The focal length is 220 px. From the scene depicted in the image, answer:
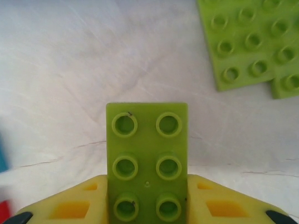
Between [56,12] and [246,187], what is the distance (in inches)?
6.92

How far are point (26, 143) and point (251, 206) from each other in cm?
14.8

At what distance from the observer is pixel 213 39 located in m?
0.13

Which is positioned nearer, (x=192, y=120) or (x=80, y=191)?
(x=80, y=191)

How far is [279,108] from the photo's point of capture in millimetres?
136

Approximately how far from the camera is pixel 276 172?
0.447 feet

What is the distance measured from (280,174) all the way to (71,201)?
12.4 cm

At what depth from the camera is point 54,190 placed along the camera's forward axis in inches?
5.98

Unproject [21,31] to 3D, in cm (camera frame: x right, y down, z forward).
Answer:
(-9.5, -6.0, 15.7)

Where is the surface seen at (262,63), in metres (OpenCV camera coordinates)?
(0.067, -0.029, 0.130)

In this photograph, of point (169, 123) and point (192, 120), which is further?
point (192, 120)

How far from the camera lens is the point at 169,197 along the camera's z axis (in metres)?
0.08

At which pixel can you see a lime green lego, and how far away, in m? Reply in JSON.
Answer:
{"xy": [146, 155], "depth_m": 0.083}

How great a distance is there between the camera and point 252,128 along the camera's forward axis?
0.453 feet

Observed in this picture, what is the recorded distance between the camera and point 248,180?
0.453 ft

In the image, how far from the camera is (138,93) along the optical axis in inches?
5.76

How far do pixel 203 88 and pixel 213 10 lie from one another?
0.159 feet

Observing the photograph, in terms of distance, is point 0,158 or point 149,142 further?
point 0,158
